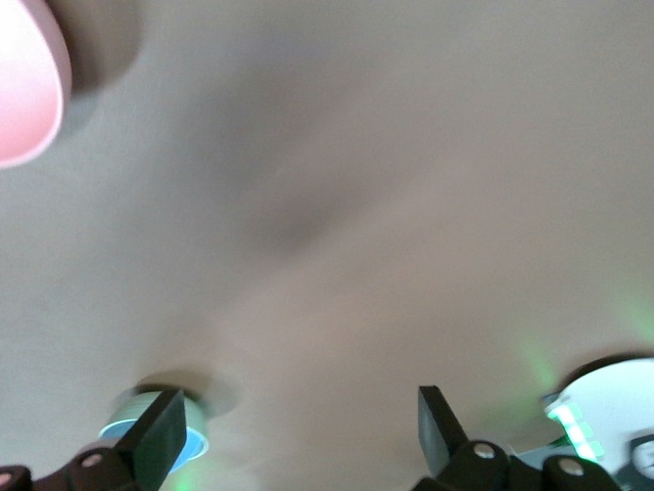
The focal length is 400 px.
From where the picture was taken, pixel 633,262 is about 403 millimeters away.
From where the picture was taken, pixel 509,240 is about 377 millimeters away.
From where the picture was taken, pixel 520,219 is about 360 millimeters away.
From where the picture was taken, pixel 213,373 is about 517 millimeters away.
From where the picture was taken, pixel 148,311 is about 431 millimeters away.
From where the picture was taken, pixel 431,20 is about 251 millimeters away.
